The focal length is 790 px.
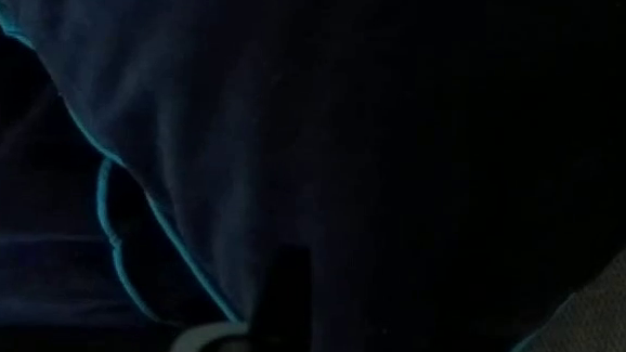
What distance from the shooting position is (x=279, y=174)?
253mm

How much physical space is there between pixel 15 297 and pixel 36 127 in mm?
73

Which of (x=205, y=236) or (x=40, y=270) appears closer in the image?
(x=205, y=236)

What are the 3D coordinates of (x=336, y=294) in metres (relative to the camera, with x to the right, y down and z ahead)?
(0.008, 0.038, 0.256)

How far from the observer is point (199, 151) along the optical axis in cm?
26.6

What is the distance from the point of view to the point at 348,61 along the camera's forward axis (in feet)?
0.78

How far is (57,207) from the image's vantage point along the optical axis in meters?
0.32

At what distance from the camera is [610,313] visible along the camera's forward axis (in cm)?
34.1

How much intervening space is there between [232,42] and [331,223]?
0.06 meters

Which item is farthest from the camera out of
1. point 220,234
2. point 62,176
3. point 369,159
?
point 62,176

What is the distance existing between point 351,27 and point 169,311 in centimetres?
16.2

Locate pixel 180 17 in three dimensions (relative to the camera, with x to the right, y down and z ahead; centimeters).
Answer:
(-4.1, -5.0, 25.4)

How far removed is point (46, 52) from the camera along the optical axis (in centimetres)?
29.6

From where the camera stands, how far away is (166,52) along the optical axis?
26.0 centimetres

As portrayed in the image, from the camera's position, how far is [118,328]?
1.164 ft

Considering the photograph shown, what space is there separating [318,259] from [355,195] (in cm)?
2.5

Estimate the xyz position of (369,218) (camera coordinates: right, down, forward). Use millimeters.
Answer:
(18, 13, 247)

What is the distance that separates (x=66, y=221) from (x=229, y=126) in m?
0.10

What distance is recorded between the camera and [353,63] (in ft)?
0.78

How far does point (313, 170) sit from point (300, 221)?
18 millimetres

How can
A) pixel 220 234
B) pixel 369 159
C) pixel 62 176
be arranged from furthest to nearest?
pixel 62 176, pixel 220 234, pixel 369 159

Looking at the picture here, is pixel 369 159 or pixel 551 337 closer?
pixel 369 159

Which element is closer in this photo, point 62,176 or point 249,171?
point 249,171
